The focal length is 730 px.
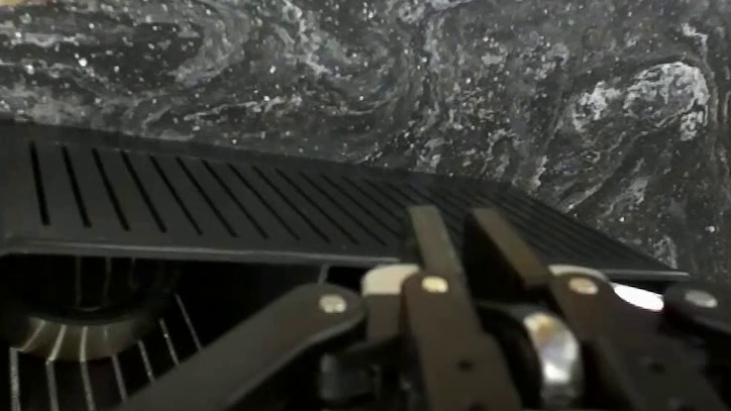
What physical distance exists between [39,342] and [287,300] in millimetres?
140

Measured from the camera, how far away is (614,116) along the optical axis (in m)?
0.39

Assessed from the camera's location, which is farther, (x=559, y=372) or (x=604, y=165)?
(x=604, y=165)

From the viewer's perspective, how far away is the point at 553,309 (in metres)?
0.12

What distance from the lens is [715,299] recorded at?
12.6cm

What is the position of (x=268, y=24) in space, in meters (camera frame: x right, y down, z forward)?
(-0.038, -0.071, 0.282)

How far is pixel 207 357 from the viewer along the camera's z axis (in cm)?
10.6

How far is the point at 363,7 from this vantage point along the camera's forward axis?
0.30 meters

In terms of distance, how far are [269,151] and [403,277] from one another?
0.17 metres

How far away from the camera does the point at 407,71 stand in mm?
318

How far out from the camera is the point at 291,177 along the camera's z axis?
281 millimetres

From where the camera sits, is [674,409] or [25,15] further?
[25,15]

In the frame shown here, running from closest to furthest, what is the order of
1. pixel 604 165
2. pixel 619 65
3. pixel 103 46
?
1. pixel 103 46
2. pixel 619 65
3. pixel 604 165

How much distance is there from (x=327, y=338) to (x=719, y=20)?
355mm

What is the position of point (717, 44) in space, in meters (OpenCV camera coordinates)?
(0.187, -0.086, 0.395)

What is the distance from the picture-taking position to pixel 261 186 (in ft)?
0.87

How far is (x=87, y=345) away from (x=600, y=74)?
0.27m

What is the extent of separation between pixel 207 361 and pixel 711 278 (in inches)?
17.76

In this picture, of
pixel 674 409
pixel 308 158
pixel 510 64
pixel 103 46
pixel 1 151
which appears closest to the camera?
pixel 674 409

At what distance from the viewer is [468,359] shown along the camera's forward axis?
10.1cm

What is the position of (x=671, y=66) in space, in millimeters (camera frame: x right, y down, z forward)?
(159, -73, 387)

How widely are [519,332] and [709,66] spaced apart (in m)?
0.33

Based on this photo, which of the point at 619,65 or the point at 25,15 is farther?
the point at 619,65
